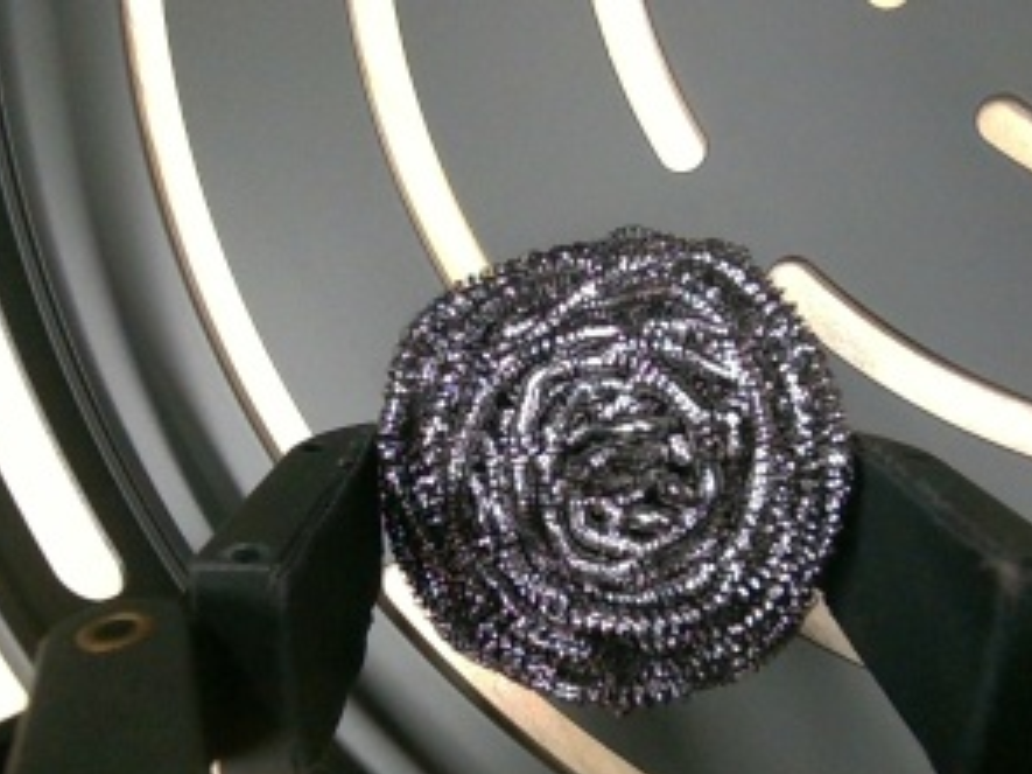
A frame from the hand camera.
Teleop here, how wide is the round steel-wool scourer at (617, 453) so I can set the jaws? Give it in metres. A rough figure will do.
about 0.05m

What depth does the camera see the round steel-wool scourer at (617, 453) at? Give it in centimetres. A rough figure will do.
about 7cm

